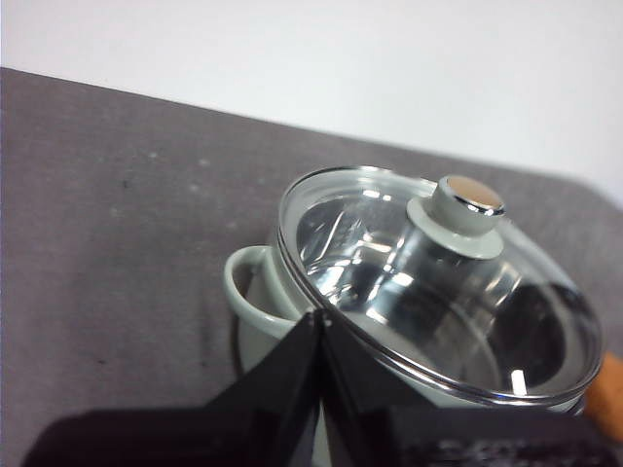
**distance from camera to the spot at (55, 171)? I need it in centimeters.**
Around 48.0cm.

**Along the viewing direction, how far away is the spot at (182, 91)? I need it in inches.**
Around 28.2in.

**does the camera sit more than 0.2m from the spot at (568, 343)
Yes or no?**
Yes.

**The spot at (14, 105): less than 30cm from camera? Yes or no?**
No.

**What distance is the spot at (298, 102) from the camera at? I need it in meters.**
Around 0.781m.

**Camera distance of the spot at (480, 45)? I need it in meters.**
Around 0.797m.

